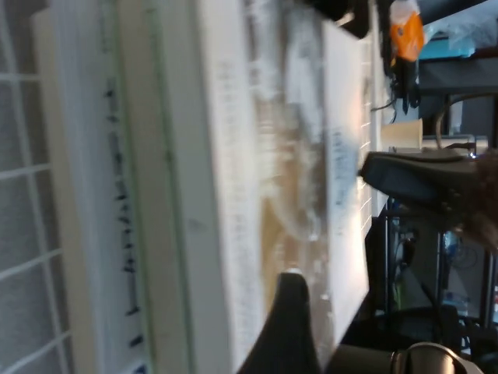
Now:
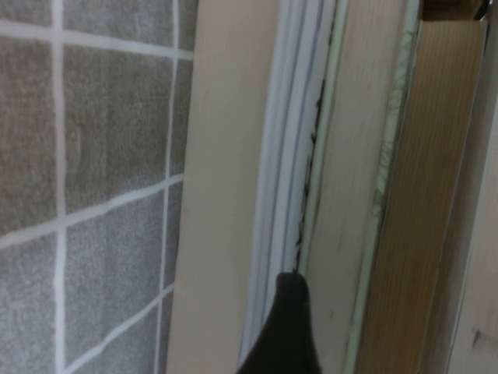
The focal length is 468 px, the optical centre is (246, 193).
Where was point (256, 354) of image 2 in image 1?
on the gripper
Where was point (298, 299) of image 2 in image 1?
on the gripper
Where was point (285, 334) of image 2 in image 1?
on the gripper
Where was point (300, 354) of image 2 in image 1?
on the gripper
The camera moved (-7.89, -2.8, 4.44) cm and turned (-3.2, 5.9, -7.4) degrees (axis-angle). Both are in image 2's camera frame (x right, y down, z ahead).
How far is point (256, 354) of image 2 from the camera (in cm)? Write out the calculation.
In image 1: it moves with the camera, so can't triangulate
Depth ≈ 7.7 cm
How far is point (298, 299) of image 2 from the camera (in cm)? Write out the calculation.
In image 1: it moves with the camera, so can't triangulate
Depth ≈ 9.7 cm
